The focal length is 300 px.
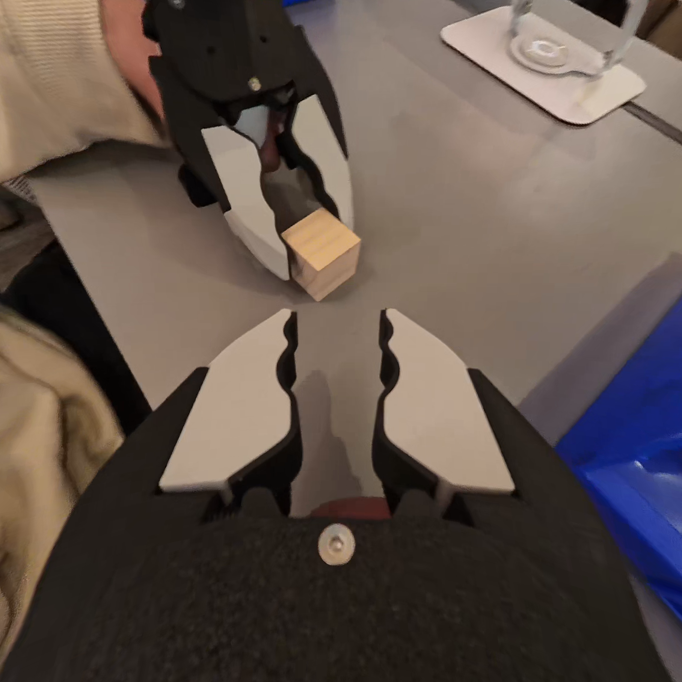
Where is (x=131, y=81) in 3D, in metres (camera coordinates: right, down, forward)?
(-0.145, -0.180, 0.205)

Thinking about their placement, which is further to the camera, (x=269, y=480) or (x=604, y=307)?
(x=604, y=307)

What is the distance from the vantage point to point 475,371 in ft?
0.305

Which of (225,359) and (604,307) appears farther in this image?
(604,307)

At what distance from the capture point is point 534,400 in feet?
0.680

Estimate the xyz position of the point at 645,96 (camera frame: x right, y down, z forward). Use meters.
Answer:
(0.377, -0.303, 0.368)

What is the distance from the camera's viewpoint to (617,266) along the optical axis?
260mm

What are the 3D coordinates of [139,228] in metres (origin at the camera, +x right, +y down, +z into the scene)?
(-0.158, -0.089, 0.235)

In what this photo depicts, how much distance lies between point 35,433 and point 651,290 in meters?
0.503

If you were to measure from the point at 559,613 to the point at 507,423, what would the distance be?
39 millimetres

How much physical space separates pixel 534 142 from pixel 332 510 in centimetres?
39.8

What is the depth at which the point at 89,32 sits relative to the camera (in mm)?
185

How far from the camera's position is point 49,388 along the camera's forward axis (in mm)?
249

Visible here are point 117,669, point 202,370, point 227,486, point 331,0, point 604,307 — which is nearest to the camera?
point 117,669

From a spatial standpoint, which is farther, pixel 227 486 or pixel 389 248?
pixel 389 248

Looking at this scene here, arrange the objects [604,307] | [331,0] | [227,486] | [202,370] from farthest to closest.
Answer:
[331,0] > [604,307] > [202,370] > [227,486]

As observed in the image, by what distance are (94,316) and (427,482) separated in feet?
1.339

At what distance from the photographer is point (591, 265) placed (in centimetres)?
25.7

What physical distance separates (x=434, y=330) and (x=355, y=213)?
0.405 feet

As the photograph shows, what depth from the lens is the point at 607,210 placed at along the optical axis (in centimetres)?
28.5

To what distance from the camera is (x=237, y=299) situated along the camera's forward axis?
0.719ft

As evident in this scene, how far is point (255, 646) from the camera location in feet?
0.132

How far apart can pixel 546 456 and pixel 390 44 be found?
0.498 meters
